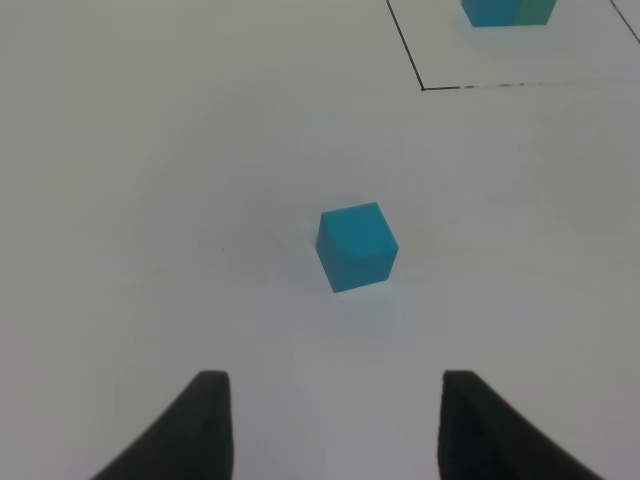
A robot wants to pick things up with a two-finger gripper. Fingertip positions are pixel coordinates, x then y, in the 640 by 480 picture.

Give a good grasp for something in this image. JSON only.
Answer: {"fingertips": [[293, 272], [410, 245]]}

